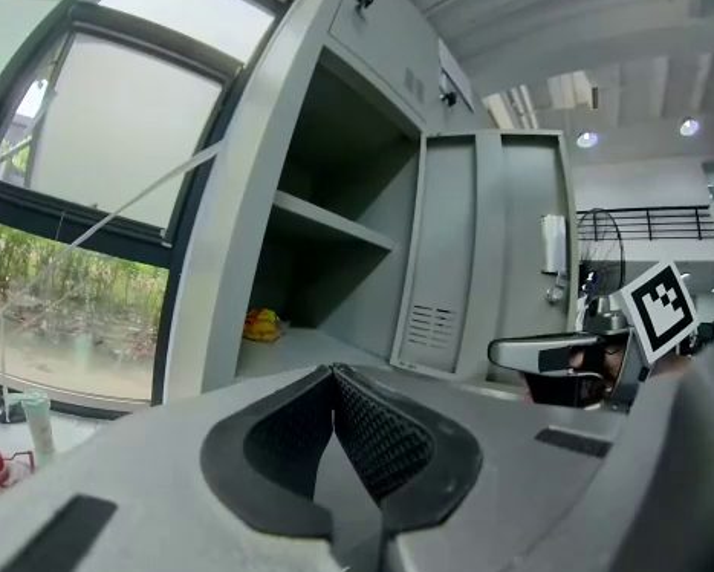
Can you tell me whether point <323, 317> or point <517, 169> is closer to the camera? Point <517, 169>
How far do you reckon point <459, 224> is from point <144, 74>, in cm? About 123.7 centimetres
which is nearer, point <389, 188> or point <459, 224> Point <459, 224>
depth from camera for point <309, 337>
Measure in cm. About 45.6 centimetres
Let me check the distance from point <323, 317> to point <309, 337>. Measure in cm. About 8.8 centimetres
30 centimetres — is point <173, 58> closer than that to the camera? No
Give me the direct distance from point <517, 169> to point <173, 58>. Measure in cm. About 125.8 centimetres
